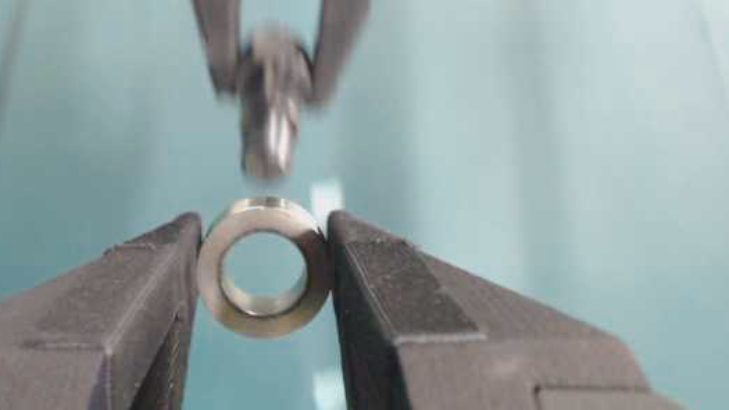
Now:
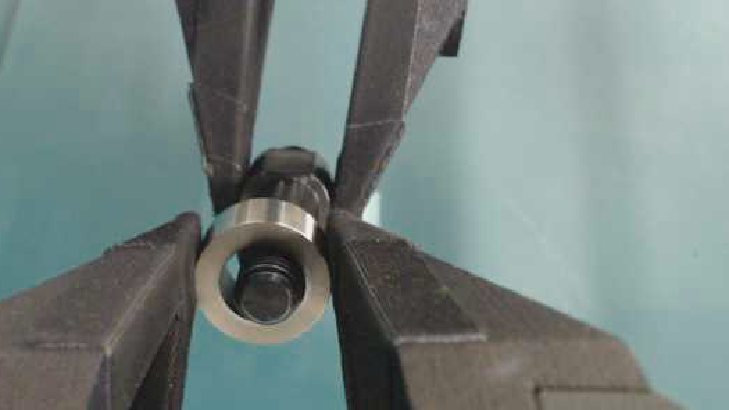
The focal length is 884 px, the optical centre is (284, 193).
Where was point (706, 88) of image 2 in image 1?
[629, 102]
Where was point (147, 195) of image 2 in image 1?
[140, 200]
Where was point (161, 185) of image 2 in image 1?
[152, 192]
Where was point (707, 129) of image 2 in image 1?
[630, 138]
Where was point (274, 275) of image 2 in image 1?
moved
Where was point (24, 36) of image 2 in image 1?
[31, 65]
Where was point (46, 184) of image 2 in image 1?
[52, 192]
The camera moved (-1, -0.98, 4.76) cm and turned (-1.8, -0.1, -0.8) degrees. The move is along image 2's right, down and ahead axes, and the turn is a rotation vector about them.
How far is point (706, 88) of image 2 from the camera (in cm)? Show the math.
In image 1: (629, 102)
Lens distortion: small
Corrected for the turn = (629, 102) rotated by (1.8, 0.1, 0.8) degrees = (633, 79)
Shift in x = 633 - 706 = -73 px
Pixels from centre = 633 - 284 = 349 px
Depth = (focal length * move right - pixels from centre * move ahead) / shift = (884 * (-1) - 349 * 4.76) / (-73) = (-884 - 1661.24) / (-73) = -2545.24 / (-73) = 34.9 cm
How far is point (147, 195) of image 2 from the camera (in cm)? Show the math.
In image 1: (140, 200)
Lens distortion: small
Corrected for the turn = (140, 200) rotated by (1.8, 0.1, 0.8) degrees = (142, 170)
Shift in y = 170 - 195 = -25 px
Pixels from centre = 170 - 193 = -23 px
Depth = (focal length * move down - pixels from centre * move ahead) / shift = (884 * (-0.98) - (-23) * 4.76) / (-25) = (-866.32 - (-109.48)) / (-25) = -756.84 / (-25) = 30.3 cm
